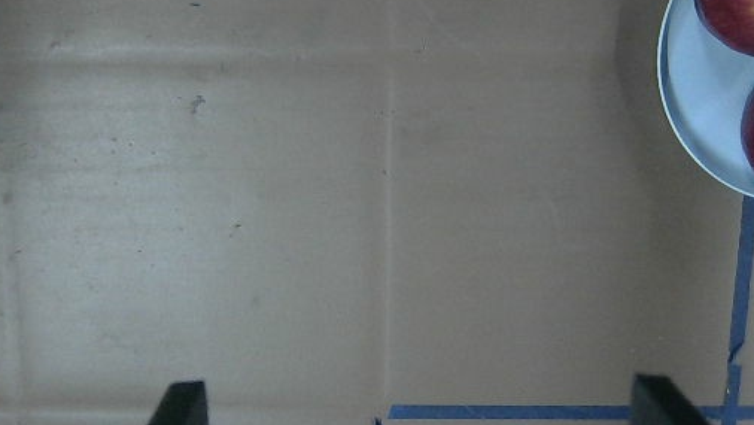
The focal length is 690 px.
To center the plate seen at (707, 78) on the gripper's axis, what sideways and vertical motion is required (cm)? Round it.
20 right and 7 up

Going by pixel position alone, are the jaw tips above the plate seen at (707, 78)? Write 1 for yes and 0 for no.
0

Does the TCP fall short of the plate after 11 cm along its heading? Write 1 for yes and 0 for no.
1

